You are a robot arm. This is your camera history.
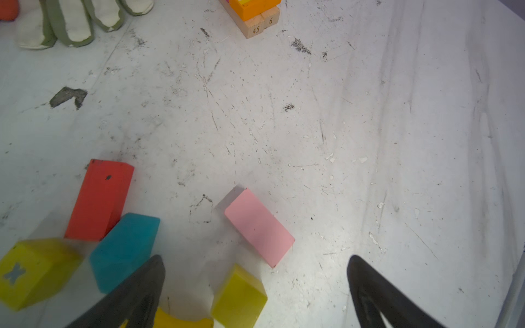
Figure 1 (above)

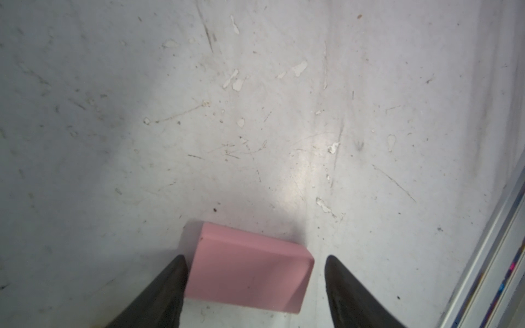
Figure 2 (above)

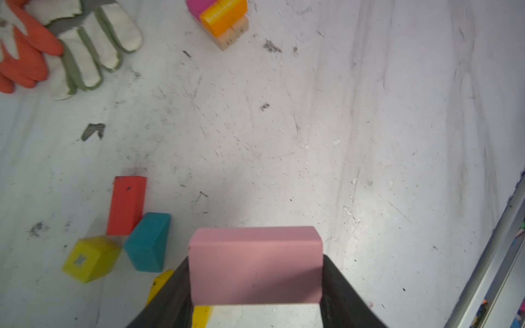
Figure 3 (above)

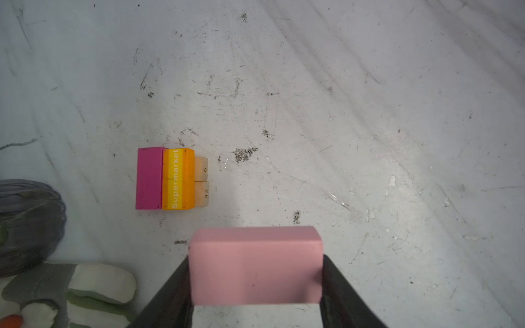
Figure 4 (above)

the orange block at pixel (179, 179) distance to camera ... 18.6 cm
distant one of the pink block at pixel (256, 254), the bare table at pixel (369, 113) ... the bare table
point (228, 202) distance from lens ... 20.4 cm
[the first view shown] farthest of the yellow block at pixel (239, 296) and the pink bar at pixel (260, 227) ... the pink bar
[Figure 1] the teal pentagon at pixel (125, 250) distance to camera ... 13.4 cm
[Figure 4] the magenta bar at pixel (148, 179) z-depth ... 19.1 cm
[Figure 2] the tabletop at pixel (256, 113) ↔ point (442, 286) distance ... 18.0 cm
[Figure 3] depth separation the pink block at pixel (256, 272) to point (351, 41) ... 17.2 cm
